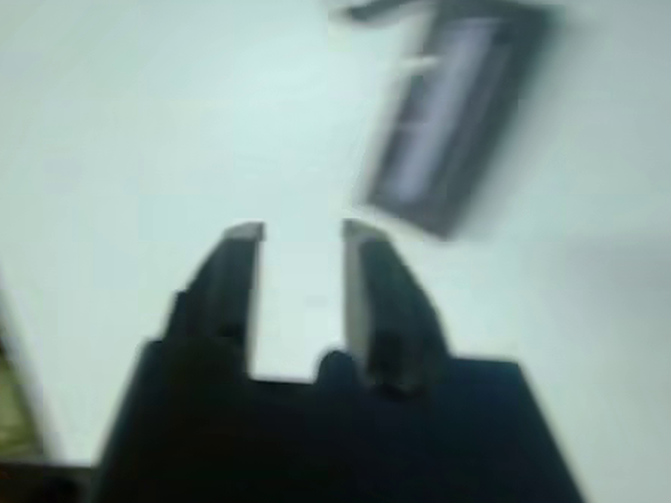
Which is farther from the spot the photo was taken from, point 374,70 or point 646,114?

point 374,70

How far does point 636,396 lie from the point of view of this shot, in cm?

~23.5 centimeters

what is distance between point 636,396 and point 480,51
Report lengths in cm.

~19.5 centimeters

Calculate the distance from point 374,70 to point 563,419. Report lengths in cm.

~22.6 centimeters

I'd like the distance from the camera to point 563,419. Report lengths in cm.

~25.6 centimeters

Find the distance between point 480,51 and the camera. Report lengths in cm.

~22.9 centimeters

Roughly how far is point 524,236 from point 459,189 in the actual scene, in cm?

~4.2 centimeters

